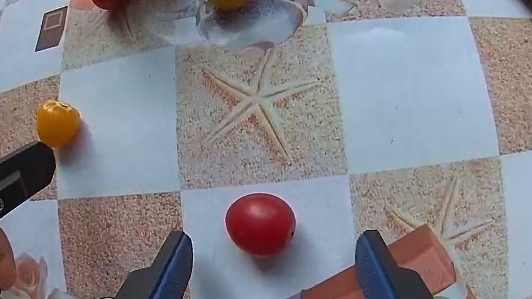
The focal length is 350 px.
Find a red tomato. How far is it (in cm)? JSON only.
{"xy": [260, 224], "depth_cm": 11.1}
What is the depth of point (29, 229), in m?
0.140
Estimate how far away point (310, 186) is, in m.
0.128
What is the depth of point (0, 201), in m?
0.088
